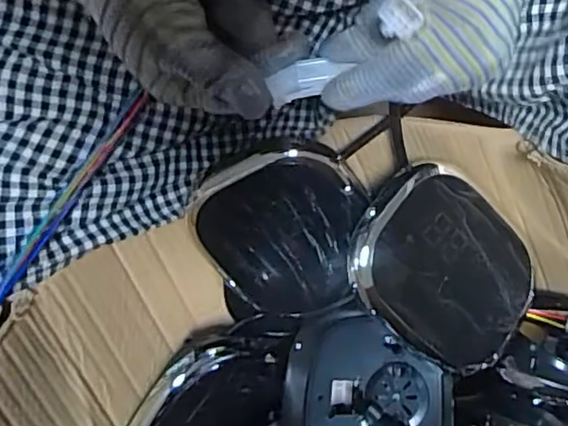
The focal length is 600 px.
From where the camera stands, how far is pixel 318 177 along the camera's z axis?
402mm

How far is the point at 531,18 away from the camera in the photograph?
30.2 centimetres

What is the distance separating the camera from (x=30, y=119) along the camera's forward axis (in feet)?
1.253

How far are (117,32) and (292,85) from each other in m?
0.086

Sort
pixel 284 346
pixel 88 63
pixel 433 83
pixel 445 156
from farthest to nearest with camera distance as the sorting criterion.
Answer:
pixel 284 346 > pixel 445 156 > pixel 88 63 > pixel 433 83

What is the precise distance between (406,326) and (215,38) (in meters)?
0.213

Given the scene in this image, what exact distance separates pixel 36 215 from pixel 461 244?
0.858ft

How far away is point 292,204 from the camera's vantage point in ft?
1.341

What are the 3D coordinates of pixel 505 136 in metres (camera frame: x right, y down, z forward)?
(0.143, -0.049, 0.365)

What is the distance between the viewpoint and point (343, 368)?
44.2 cm

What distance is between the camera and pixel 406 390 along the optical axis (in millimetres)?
421

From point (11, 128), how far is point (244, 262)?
163mm

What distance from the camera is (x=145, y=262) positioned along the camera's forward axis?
1.617ft

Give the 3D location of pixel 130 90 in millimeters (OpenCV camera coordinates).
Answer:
(-91, -78, 391)

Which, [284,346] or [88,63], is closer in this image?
[88,63]

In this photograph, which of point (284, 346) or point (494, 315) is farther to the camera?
point (284, 346)

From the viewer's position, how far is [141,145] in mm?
404

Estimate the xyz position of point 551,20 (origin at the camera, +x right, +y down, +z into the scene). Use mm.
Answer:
(143, -102, 291)

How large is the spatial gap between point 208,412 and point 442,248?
238 millimetres

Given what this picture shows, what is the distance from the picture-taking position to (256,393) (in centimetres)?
51.7

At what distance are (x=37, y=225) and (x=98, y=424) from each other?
0.517 ft

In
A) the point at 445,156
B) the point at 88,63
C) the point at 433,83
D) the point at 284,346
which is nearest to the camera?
the point at 433,83

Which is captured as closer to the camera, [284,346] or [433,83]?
[433,83]
